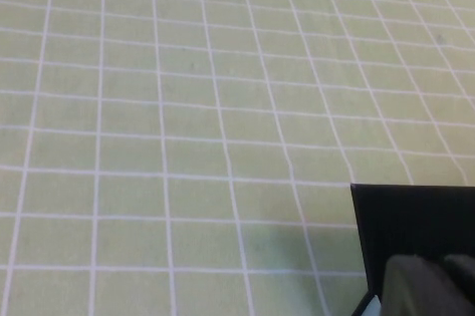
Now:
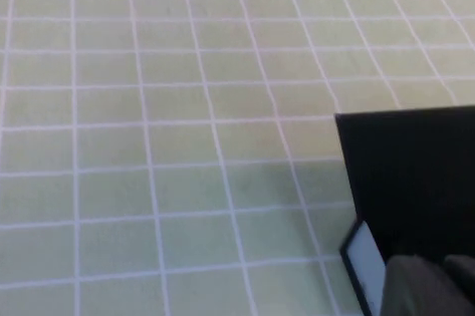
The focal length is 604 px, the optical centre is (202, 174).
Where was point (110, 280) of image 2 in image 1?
out of view
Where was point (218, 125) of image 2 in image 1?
[235, 184]
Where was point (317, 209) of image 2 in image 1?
[328, 275]
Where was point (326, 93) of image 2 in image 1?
[341, 161]
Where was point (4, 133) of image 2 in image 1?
[29, 174]
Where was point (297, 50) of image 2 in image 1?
[315, 116]
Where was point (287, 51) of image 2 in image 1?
[305, 116]
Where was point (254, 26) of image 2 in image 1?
[274, 89]
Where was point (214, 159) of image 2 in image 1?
[230, 216]
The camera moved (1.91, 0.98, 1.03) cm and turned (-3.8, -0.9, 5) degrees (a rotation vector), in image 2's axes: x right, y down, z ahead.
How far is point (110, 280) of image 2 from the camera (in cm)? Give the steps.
In image 1: out of view, so can't triangulate
Depth by eye ≈ 34.3 cm
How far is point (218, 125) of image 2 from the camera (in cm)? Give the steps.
In image 1: (235, 184)
Lens distortion: small
Without the rotation = (235, 184) rotated by (3.8, 0.9, -5) degrees = (244, 141)
Disparity in x = 244 − 218 = 26 px
Pixels from centre = 244 − 202 = 42 px
Depth = (focal length × move right − pixels from centre × move ahead) ÷ disparity = (604 × 1.91 − 42 × 1.03) ÷ 26 = (1153.64 − 43.26) ÷ 26 = 1110.38 ÷ 26 = 42.7 cm
